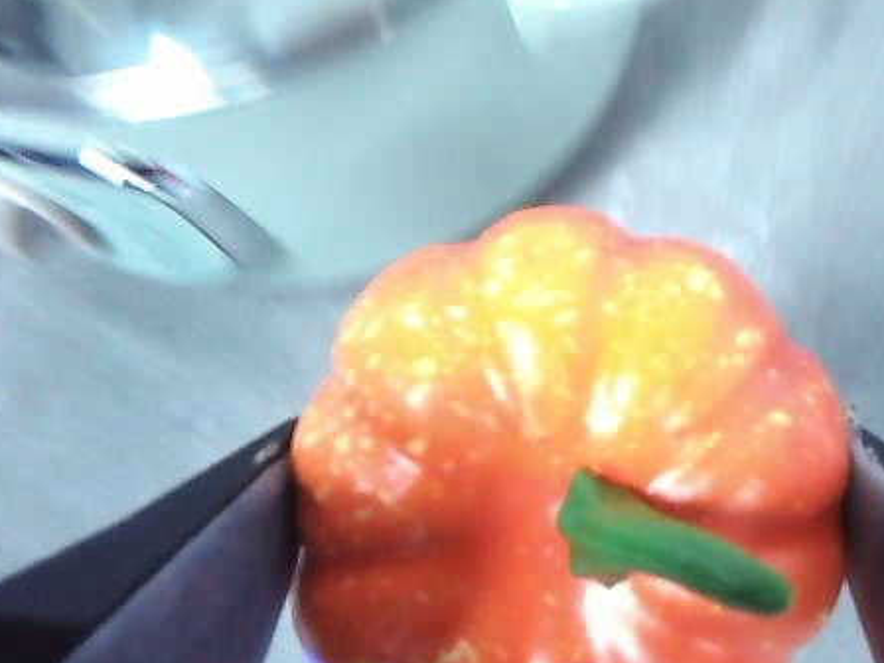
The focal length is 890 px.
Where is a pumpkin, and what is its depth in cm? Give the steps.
Pixel: (573, 474)
Opposite edges: (296, 477), (847, 477)
Apparent span = 847 - 296 = 551 px
True span ~ 7.4 cm
Depth = focal length * true span / apparent span = 890 * 7.4 / 551 = 12.0 cm
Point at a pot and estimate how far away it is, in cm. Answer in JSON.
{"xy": [320, 119], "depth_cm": 22.3}
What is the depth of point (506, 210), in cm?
30.9
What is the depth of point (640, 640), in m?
0.110
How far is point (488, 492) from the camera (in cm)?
11.3
